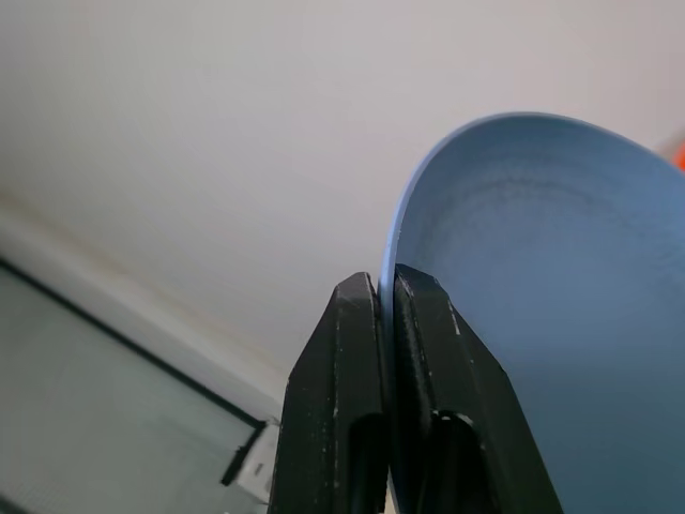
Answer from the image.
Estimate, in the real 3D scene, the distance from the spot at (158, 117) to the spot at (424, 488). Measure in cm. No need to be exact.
around 93 centimeters
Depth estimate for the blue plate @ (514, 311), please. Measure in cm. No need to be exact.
around 14 centimeters
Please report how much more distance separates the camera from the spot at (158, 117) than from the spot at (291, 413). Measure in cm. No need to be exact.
around 79 centimeters
